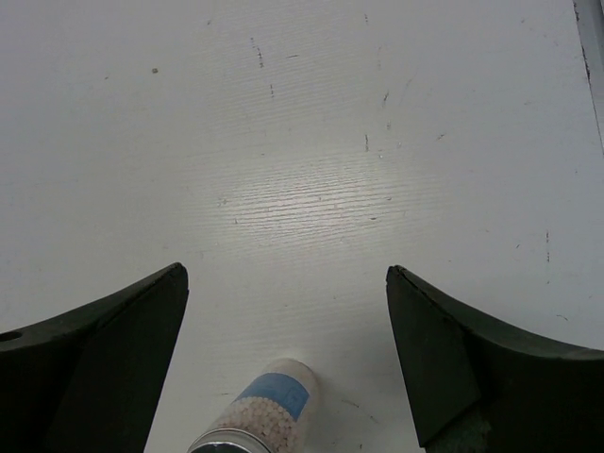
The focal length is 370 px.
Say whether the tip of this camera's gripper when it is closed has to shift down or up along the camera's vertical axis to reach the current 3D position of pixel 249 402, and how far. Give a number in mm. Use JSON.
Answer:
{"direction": "down", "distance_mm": 92}

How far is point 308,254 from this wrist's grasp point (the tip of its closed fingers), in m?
0.186

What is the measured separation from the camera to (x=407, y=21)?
335 millimetres

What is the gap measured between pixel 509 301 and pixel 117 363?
0.304 metres

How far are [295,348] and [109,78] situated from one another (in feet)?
1.098

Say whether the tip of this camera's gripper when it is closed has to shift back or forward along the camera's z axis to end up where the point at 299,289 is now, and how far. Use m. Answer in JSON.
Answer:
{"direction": "forward", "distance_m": 0.184}

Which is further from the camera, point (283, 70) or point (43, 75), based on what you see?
point (43, 75)

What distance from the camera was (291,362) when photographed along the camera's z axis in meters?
0.320

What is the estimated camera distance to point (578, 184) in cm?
30.0

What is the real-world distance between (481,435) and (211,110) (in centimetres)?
35.2

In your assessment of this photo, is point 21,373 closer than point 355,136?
Yes

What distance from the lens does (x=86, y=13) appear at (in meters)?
0.395

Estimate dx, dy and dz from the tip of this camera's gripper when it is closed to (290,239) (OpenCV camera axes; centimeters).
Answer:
(-0.5, -1.0, 18.9)

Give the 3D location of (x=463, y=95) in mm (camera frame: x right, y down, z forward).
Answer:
(142, -119, 321)

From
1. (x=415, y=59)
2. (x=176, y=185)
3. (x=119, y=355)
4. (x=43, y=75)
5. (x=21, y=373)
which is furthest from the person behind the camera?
(x=43, y=75)

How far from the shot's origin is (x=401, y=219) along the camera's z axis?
0.323 m

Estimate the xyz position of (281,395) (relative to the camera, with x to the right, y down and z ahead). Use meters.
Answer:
(-0.014, 0.113, 0.253)

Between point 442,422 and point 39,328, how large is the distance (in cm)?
9.8

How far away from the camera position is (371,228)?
1.072 feet

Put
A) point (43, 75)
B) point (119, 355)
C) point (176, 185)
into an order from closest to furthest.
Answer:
point (119, 355), point (176, 185), point (43, 75)

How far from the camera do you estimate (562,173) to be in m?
0.303

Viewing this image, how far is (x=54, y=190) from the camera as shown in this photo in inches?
15.18

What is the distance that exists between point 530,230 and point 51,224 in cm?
46.0

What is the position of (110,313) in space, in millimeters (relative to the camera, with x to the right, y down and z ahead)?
(-47, 20, 91)

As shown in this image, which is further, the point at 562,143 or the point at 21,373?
the point at 562,143

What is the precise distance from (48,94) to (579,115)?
0.517 metres

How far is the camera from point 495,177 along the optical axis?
312 mm
